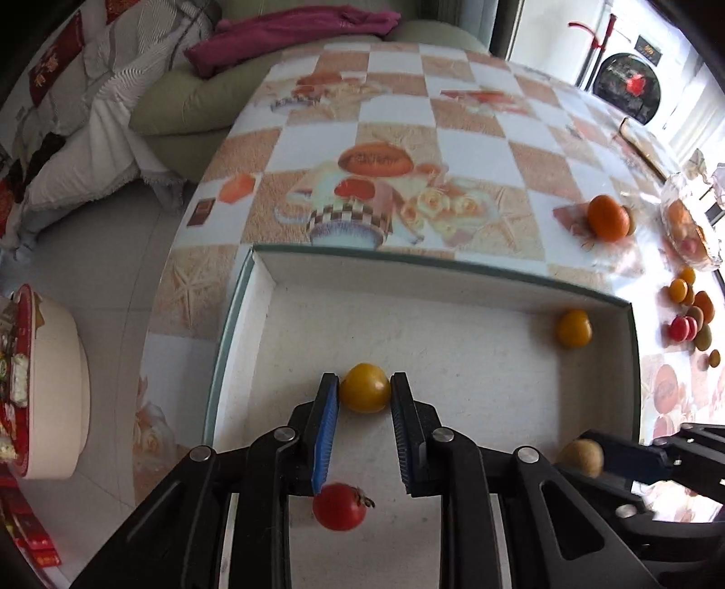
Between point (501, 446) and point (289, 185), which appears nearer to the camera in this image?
point (501, 446)

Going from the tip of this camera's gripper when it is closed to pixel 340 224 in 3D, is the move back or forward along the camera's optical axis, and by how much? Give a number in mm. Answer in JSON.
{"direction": "forward", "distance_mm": 33}

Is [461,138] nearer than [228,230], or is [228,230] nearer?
[228,230]

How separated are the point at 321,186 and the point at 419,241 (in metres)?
0.08

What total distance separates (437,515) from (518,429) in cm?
5.9

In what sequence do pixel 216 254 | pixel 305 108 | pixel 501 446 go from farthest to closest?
pixel 305 108
pixel 216 254
pixel 501 446

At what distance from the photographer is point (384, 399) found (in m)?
0.11

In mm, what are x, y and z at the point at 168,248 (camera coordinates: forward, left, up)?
(838, 732, 229)

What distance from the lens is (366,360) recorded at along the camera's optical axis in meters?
0.13

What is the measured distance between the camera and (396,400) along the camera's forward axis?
10.0 cm

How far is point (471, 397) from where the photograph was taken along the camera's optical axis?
0.13 m

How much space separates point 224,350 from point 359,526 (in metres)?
0.10

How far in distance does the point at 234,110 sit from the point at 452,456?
0.76 meters

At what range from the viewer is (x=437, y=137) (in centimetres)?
19.1

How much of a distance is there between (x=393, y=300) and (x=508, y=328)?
65 mm

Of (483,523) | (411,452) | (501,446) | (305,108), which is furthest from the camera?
(305,108)

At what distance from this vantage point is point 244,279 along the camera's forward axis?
117mm

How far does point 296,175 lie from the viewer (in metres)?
0.18

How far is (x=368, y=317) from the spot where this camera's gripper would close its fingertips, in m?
0.03

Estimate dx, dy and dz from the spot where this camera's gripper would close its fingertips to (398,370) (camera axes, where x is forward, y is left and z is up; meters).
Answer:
(0.001, -0.016, 0.006)

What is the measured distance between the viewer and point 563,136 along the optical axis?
20.4 cm

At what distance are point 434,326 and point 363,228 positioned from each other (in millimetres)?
72

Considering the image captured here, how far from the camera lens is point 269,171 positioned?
0.18 meters

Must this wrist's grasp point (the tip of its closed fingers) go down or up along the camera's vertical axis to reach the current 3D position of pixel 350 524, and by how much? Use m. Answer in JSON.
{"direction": "down", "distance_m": 0.056}

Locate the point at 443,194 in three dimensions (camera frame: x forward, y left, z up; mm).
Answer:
(170, -52, 77)

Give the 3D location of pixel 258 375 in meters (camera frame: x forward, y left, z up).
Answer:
(0.132, 0.054, -0.034)

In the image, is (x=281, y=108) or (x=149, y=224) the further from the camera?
(x=149, y=224)
